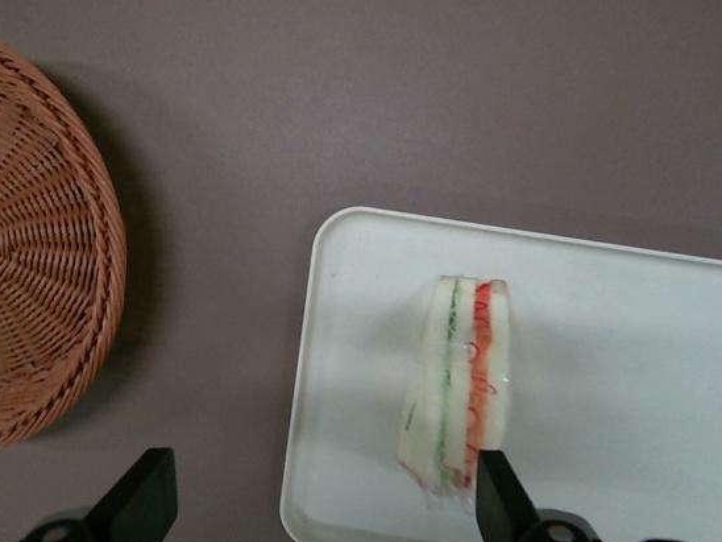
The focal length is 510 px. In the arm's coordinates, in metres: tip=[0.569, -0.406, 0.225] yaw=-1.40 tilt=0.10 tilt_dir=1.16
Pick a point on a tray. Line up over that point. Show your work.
Tray: at (647, 430)
Where the gripper would land: (374, 329)
Offset right in the image: about 0.200 m
Offset up in the image: about -0.074 m
Image right, in the arm's axes = (cos(yaw), sin(yaw)) = (cos(-1.40), sin(-1.40)) = (0.170, -0.985)
Image up, in the arm's axes = (-sin(yaw), cos(yaw)) = (0.985, 0.170)
Move = offset right * image right + offset up * image up = 0.200 * (0.170, -0.985) + (-0.074) * (0.985, 0.170) = (-0.039, -0.210) m
Target = tip + move = (0.569, -0.406) + (-0.039, -0.210) = (0.530, -0.616) m
Length of the move = sqrt((-0.039)^2 + (-0.210)^2) = 0.214 m
Lined up before the move (within 0.02 m)? 0.214 >= 0.02, so no
